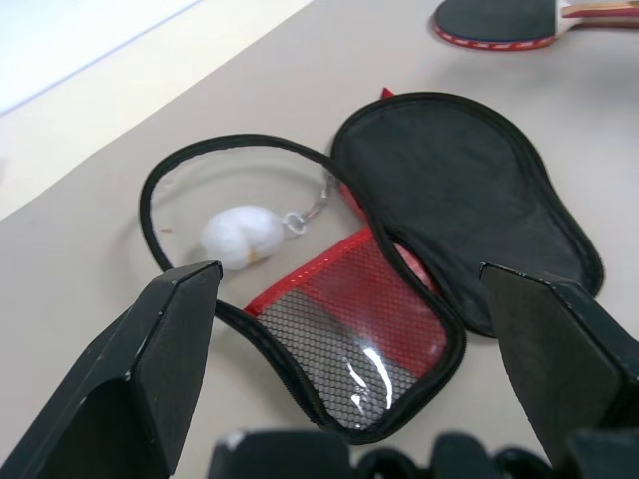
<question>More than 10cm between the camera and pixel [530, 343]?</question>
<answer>No.</answer>
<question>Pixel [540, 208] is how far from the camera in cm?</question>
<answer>30.4</answer>
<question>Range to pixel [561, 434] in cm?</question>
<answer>7.1</answer>
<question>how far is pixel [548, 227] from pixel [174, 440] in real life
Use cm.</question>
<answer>30.4</answer>
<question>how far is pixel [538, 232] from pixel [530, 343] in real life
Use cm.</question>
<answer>24.6</answer>
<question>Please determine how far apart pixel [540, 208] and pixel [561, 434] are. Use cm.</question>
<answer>27.4</answer>
